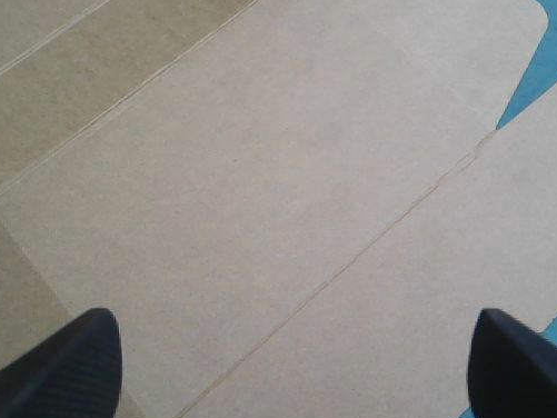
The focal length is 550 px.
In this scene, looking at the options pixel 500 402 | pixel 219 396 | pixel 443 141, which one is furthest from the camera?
pixel 443 141

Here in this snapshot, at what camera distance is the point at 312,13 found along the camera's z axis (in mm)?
396

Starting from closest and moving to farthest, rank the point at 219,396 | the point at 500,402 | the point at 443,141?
1. the point at 500,402
2. the point at 219,396
3. the point at 443,141

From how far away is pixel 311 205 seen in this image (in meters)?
0.34

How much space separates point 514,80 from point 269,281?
20.9 centimetres

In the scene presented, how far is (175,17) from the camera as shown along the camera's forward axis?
406 millimetres

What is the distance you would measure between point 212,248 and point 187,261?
1.7 centimetres

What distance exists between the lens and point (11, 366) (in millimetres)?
94

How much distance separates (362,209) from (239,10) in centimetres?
17.9

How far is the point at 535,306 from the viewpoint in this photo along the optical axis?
307mm

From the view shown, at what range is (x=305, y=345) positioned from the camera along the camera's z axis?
31.0 cm

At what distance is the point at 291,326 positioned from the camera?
31.5 centimetres

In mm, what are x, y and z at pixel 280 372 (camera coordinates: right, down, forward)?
(1, 91, 306)

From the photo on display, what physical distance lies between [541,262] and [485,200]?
1.87 inches

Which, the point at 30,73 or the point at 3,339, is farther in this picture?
the point at 30,73

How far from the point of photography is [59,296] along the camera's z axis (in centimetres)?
33.2

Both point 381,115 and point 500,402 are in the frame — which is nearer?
point 500,402

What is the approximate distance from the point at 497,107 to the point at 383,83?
0.247 feet

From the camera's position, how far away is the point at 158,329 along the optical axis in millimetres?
320

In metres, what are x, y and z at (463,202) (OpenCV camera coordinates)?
(0.112, -0.004, 0.334)

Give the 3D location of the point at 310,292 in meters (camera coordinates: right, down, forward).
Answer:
(0.019, 0.049, 0.321)

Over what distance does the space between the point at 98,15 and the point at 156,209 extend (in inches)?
6.61

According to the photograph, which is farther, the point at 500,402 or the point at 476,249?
the point at 476,249
